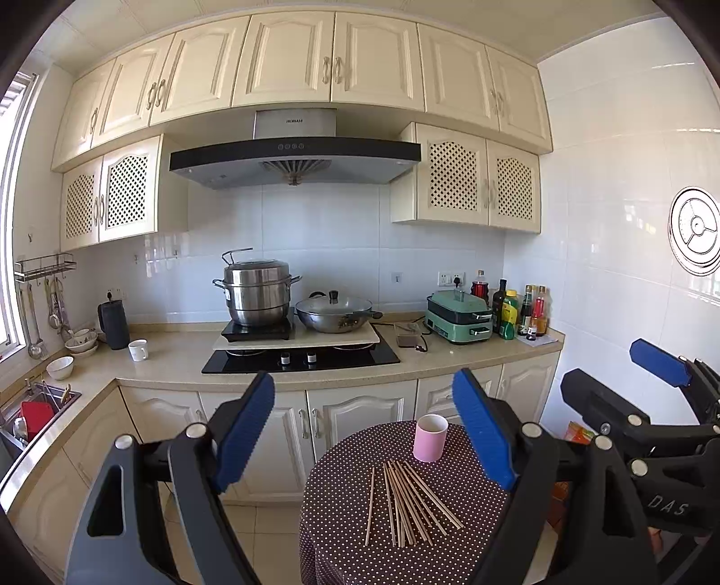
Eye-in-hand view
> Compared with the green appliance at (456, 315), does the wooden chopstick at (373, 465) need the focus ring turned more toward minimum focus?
Yes.
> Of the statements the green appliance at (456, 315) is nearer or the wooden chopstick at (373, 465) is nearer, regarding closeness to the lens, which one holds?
The wooden chopstick is nearer.
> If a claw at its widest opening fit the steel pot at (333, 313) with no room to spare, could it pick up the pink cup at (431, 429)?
Yes.
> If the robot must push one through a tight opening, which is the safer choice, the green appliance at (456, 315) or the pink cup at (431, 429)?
The pink cup.
